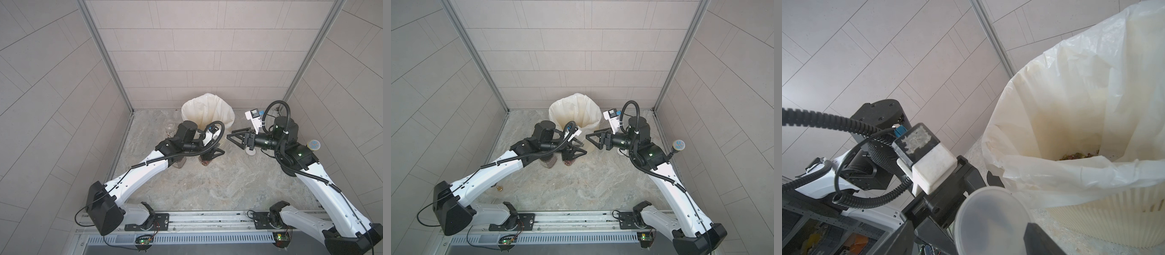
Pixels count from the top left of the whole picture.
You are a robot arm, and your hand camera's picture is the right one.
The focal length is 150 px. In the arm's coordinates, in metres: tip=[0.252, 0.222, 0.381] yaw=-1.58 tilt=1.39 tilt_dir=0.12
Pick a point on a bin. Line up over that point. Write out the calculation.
Bin: at (1110, 222)
Where the gripper would land: (974, 233)
Error right in the picture: about 0.096 m
Error up in the picture: about 0.066 m
Picture right, in the arm's axes = (cos(yaw), sin(yaw)) = (cos(-1.58), sin(-1.58)) = (-0.009, -1.000)
Picture up, in the arm's axes = (-sin(yaw), cos(yaw)) = (1.000, -0.009)
Move = error right * picture right + error up * picture up = 0.096 * (-0.009, -1.000) + 0.066 * (1.000, -0.009) = (0.065, -0.097) m
Target = tip + move = (0.252, 0.222) + (0.065, -0.097) = (0.317, 0.125) m
Length of the move = sqrt(0.065^2 + (-0.097)^2) = 0.117 m
Lined up before the move (within 0.02 m)? 0.117 >= 0.02, so no
